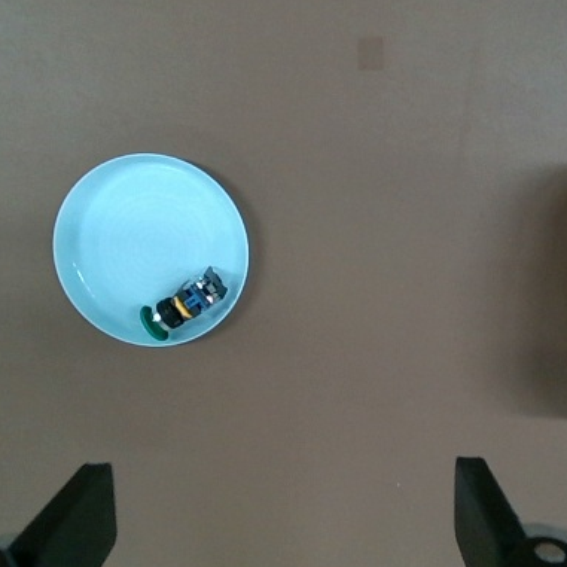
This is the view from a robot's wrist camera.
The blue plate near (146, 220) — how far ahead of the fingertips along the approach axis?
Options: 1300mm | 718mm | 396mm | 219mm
396mm
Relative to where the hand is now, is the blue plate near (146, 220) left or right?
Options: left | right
left
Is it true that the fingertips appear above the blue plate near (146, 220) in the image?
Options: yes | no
no
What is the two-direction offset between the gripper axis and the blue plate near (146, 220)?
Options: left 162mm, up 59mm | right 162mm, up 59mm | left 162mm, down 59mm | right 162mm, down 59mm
left 162mm, up 59mm
